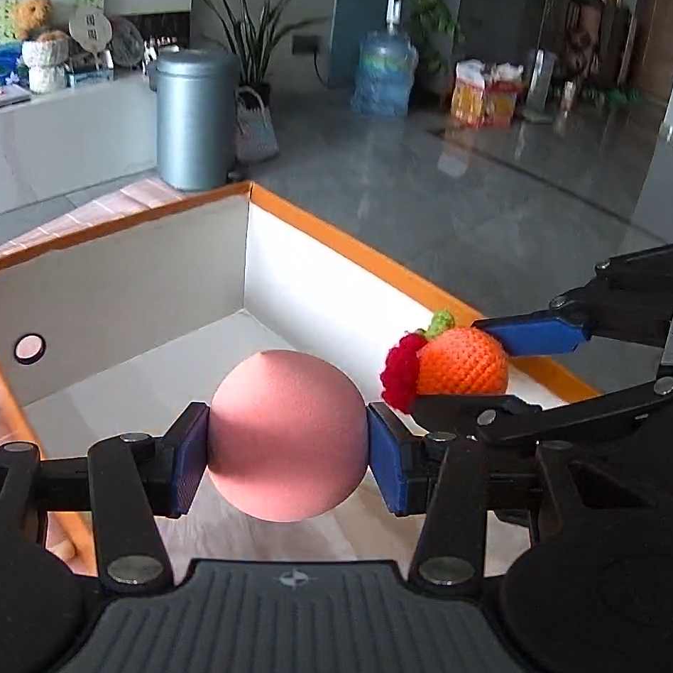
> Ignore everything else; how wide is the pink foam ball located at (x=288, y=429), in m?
0.039 m
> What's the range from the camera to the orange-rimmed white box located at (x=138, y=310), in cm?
35.8 cm
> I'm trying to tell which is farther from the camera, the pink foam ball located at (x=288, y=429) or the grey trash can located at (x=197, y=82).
the grey trash can
